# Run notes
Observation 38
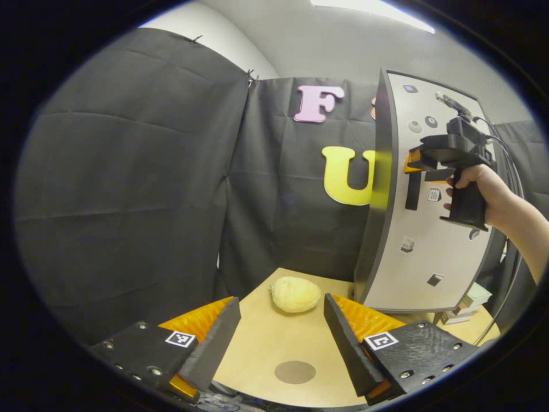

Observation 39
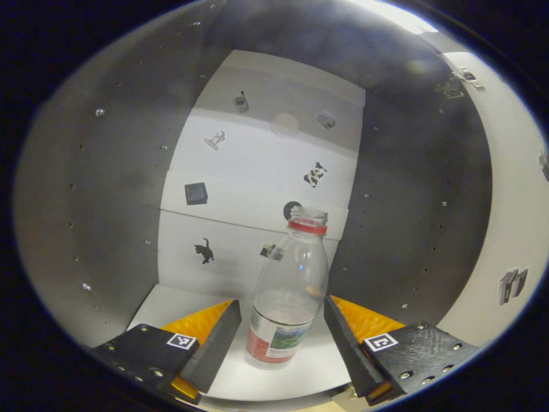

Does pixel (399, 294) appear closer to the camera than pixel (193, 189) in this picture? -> yes
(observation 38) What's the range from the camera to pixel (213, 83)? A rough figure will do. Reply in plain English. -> The camera is separated from pixel (213, 83) by 795 millimeters.
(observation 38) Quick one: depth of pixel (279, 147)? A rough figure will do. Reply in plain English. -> The camera sees pixel (279, 147) at a depth of 925 millimeters.
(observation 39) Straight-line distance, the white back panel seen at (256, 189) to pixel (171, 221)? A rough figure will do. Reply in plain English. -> The distance from the white back panel seen at (256, 189) to pixel (171, 221) is 170 millimeters.
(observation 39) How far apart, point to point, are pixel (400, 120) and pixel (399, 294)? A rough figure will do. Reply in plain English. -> Pixel (400, 120) and pixel (399, 294) sit about 329 millimeters from each other.
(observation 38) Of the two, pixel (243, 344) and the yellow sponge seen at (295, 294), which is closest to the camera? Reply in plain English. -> Pixel (243, 344) and the yellow sponge seen at (295, 294) differ in depth, and the closer of them is pixel (243, 344).
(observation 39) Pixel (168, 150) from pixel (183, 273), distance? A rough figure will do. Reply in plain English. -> Pixel (183, 273) lies at a distance from pixel (168, 150) of about 254 millimeters.
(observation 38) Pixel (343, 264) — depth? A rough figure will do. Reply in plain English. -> The z-distance from the camera to pixel (343, 264) is 832 millimeters.
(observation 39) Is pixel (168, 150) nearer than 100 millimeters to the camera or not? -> no
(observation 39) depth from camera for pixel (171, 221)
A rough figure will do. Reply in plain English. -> Measured from the camera, pixel (171, 221) is 289 millimeters away.
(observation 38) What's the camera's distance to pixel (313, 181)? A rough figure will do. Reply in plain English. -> Looking through the camera, pixel (313, 181) is about 868 millimeters away.
